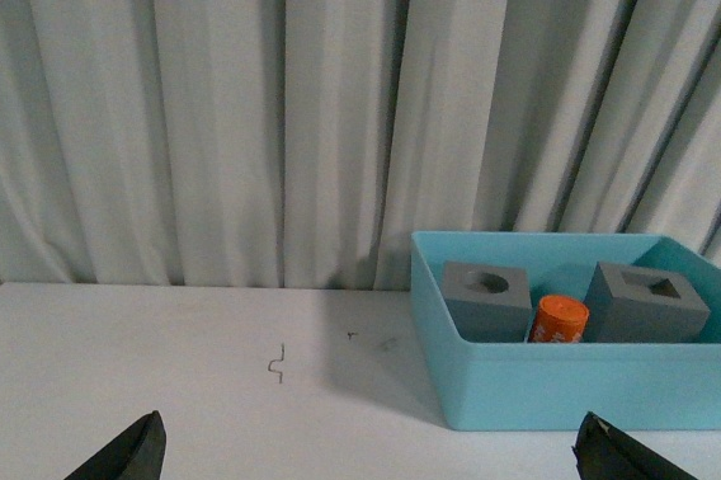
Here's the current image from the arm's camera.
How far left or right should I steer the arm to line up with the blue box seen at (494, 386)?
right 14.3 centimeters
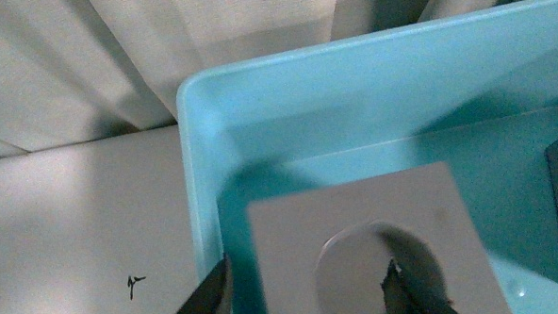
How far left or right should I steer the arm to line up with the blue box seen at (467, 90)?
right 11.0 centimeters
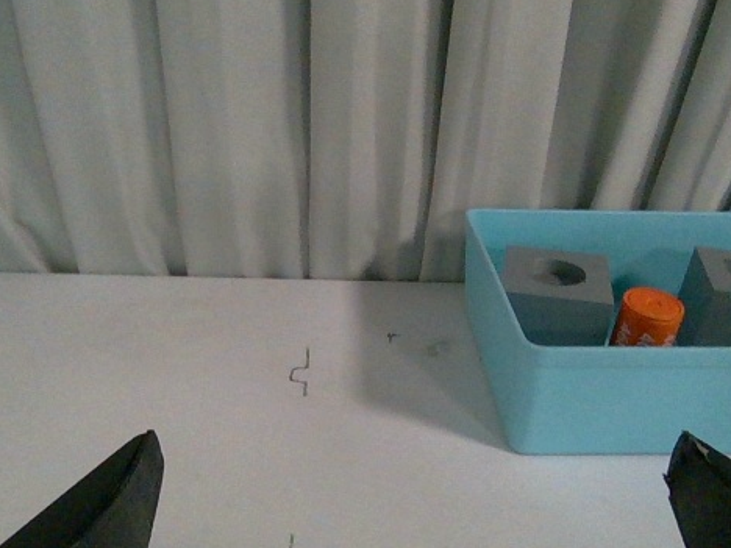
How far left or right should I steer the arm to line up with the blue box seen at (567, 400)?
right 14.3 centimeters
